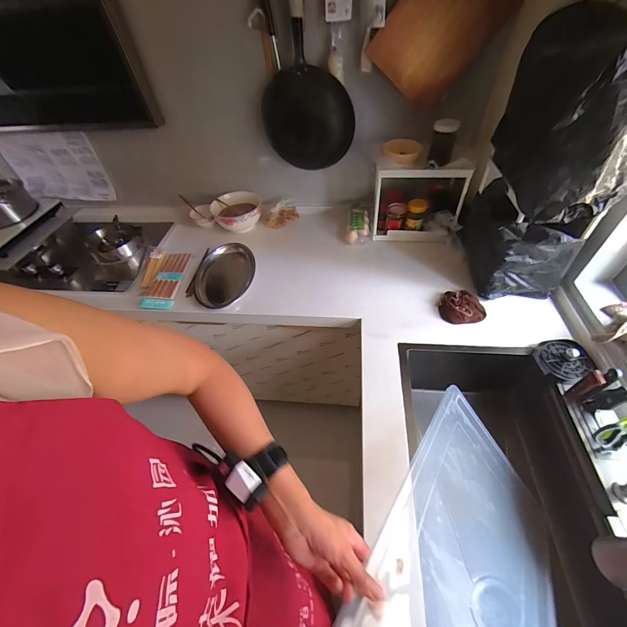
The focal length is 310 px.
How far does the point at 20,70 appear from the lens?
3.439 ft

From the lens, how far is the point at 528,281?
890 mm

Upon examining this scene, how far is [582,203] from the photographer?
672 mm

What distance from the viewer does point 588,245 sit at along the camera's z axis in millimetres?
792

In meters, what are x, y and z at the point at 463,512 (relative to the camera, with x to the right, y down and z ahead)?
(0.292, 0.389, 0.599)

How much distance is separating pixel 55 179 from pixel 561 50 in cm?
178.4

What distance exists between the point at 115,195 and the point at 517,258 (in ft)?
5.01

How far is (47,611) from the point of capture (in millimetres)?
141

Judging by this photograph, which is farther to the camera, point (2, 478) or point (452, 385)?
point (452, 385)

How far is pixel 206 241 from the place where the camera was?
4.386 ft

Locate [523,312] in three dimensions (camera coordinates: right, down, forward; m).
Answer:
(0.618, -0.002, 0.904)

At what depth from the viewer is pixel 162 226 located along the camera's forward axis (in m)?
1.37

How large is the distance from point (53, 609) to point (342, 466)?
2.44 m

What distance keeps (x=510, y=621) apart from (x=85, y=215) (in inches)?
73.36

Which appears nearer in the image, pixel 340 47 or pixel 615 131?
pixel 615 131

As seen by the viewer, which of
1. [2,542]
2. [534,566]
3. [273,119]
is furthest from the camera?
[273,119]

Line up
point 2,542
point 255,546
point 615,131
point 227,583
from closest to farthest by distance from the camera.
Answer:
point 2,542 → point 227,583 → point 255,546 → point 615,131

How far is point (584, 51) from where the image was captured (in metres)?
0.73

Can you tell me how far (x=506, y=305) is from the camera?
931 millimetres

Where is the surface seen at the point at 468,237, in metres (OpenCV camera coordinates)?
(0.534, -0.262, 1.055)

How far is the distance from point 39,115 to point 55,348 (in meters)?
1.50

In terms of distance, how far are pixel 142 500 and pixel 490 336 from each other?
89.8 centimetres

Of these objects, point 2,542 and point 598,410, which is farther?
point 598,410
